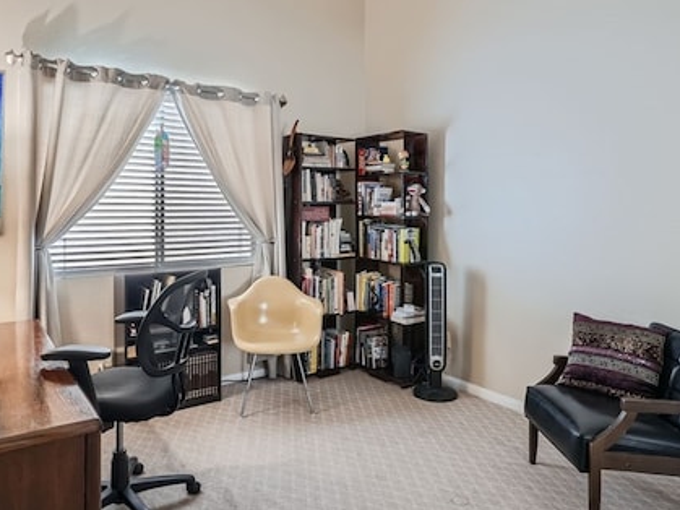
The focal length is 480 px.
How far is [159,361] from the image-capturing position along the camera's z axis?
2.10 meters

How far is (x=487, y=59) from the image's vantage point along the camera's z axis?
135 inches

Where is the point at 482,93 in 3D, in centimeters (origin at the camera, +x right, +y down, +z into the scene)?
(101, -116, 348)

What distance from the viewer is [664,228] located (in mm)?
2684

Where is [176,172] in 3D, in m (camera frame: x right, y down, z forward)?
(-1.20, -0.60, 3.43)

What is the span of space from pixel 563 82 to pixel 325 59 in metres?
1.96

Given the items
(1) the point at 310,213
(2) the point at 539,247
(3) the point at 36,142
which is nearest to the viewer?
(3) the point at 36,142

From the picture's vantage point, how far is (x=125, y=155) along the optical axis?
3060mm

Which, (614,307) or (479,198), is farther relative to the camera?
(479,198)

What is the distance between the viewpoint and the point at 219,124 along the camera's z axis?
11.4 ft

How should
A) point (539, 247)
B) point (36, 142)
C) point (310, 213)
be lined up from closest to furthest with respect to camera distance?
point (36, 142)
point (539, 247)
point (310, 213)

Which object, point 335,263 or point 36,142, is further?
point 335,263

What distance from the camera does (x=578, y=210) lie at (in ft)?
9.93

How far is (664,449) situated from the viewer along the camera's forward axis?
2134mm

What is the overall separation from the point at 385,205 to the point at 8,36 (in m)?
2.72

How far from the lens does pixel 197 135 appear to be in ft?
11.2

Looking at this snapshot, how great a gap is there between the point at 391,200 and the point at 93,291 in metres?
2.26

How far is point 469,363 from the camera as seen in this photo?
371 cm

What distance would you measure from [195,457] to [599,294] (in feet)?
8.10

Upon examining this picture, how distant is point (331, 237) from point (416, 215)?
70 centimetres

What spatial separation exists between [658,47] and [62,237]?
142 inches

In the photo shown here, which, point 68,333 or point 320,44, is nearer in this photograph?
point 68,333

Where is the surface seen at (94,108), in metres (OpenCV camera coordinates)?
(-1.55, -0.93, 2.91)
